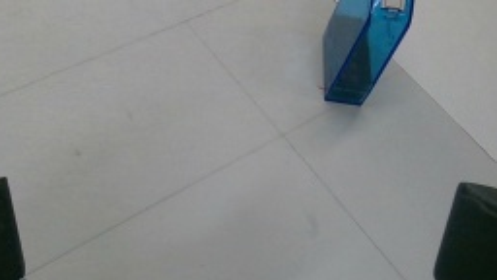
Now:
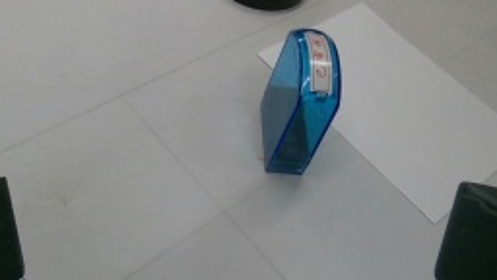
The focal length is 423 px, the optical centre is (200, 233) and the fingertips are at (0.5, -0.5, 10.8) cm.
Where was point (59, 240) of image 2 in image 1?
[123, 149]
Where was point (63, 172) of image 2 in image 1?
[128, 88]
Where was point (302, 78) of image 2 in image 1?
[373, 2]
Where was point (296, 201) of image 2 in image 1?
[354, 130]
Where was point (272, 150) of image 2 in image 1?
[333, 77]
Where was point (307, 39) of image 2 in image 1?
out of view
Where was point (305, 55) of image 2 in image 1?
out of view
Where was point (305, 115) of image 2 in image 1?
[373, 36]
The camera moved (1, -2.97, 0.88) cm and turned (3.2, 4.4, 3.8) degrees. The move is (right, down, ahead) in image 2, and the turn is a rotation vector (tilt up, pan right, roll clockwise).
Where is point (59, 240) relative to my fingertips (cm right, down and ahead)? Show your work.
Same point in image 1: (123, 149)
Lens distortion: small
Corrected for the turn = (123, 149) rotated by (-3.2, -4.4, -3.8) degrees = (85, 178)
Shift in y = 178 − 240 = -62 px
Pixels from centre = 178 − 233 = -55 px
Depth = (focal length × move down − pixels from centre × move ahead) / shift = (423 × (-2.97) − (-55) × 0.88) / (-62) = (-1256.31 − (-48.4)) / (-62) = -1207.91 / (-62) = 19.5 cm
Right of the camera = (x − centre x) × depth / focal length = (59 − 200) × 19.5 / 423 = -6.5 cm
Down from the camera = (y − centre y) × depth / focal length = (240 − 233) × 19.5 / 423 = 0.3 cm
Offset = (right, down, depth) − fingertips = (-6.5, 0.3, 19.5) − (0.5, -0.5, 10.8) = (-7.0, 0.8, 8.7) cm
Would the fingertips close on that exact spot? no
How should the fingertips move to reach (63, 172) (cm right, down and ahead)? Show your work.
Same point in image 1: (128, 88)
Lens distortion: small
Corrected for the turn = (128, 88) rotated by (-3.2, -4.4, -3.8) degrees = (87, 118)
Shift in y = 118 − 172 = -54 px
Pixels from centre = 118 − 233 = -115 px
Depth = (focal length × move down − pixels from centre × move ahead) / shift = (423 × (-2.97) − (-115) × 0.88) / (-54) = (-1256.31 − (-101.2)) / (-54) = -1155.11 / (-54) = 21.4 cm
Right of the camera = (x − centre x) × depth / focal length = (63 − 200) × 21.4 / 423 = -6.9 cm
Down from the camera = (y − centre y) × depth / focal length = (172 − 233) × 21.4 / 423 = -3.1 cm
Offset = (right, down, depth) − fingertips = (-6.9, -3.1, 21.4) − (0.5, -0.5, 10.8) = (-7.4, -2.6, 10.6) cm
Would the fingertips close on that exact spot? no
